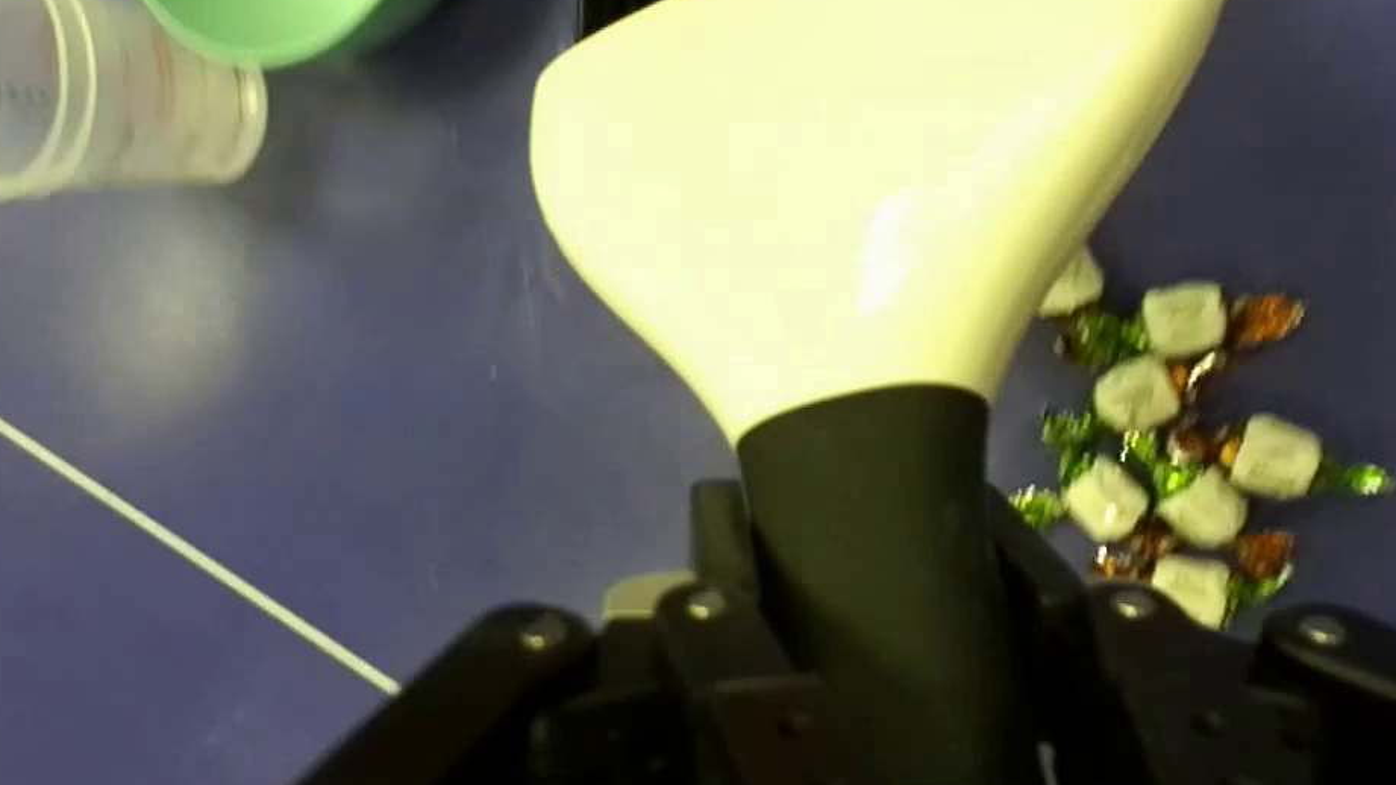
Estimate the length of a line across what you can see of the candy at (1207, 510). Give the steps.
Physical span ≈ 2.2 cm
Edges: (1178, 537), (1233, 487)
Span in the image = √((1233 - 1178)² + (537 - 487)²) = 74 px
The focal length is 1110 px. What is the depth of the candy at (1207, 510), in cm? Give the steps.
Depth = focal length · physical span / span in the image = 1110 · 2.2 / 74 = 33.0 cm
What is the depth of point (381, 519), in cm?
49.9
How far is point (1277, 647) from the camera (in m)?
0.117
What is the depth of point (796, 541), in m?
0.137
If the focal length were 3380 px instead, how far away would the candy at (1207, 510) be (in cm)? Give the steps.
Depth = focal length · physical span / span in the image = 3380 · 2.2 / 74 = 100.5 cm
